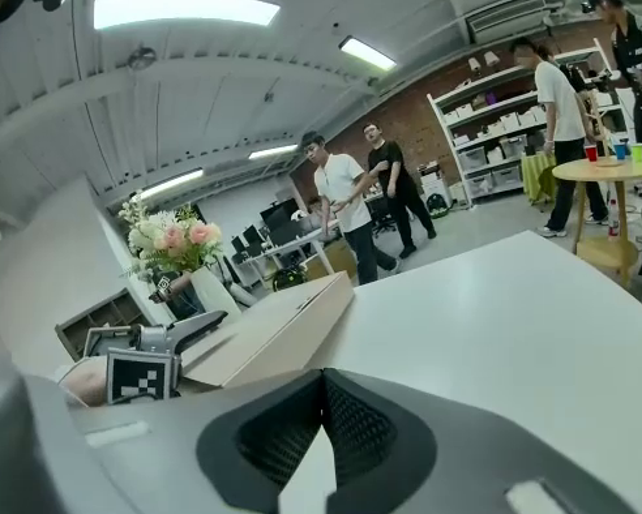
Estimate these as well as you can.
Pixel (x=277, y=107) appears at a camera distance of 3.15 metres.
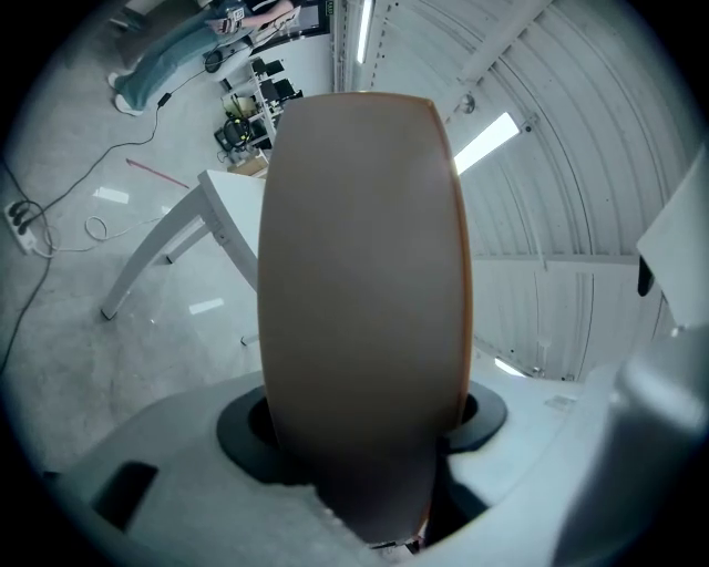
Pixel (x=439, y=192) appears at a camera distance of 0.06 metres.
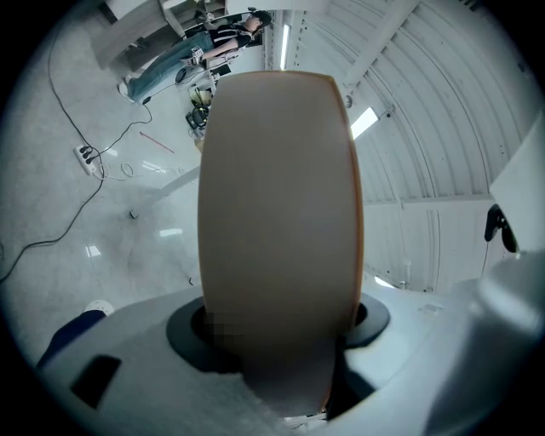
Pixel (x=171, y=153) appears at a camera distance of 1.35 metres.
